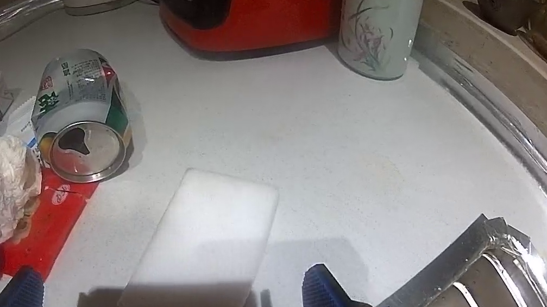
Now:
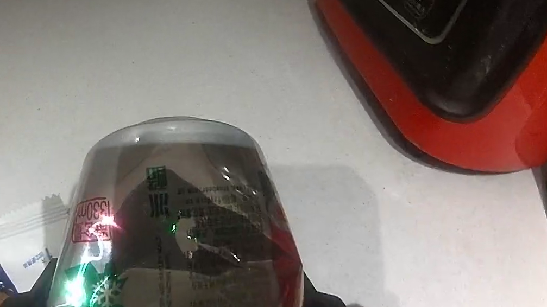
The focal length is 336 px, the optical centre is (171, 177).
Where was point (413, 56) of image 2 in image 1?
[187, 10]
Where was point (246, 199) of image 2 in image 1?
[95, 63]
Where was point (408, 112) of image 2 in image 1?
[194, 36]
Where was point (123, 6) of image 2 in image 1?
[52, 43]
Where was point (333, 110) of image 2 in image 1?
[164, 55]
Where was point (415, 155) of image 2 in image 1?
[214, 58]
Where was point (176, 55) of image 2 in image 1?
hidden
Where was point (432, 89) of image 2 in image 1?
[198, 19]
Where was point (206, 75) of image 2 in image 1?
hidden
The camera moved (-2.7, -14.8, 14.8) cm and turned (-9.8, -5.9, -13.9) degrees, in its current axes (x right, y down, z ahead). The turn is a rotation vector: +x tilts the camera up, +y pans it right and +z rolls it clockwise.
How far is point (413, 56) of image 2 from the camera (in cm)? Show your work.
In image 1: (187, 10)
Lens distortion: too large to triangulate
Depth ~ 12.8 cm
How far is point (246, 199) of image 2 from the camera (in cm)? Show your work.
In image 1: (95, 63)
Lens distortion: too large to triangulate
Depth ~ 8.9 cm
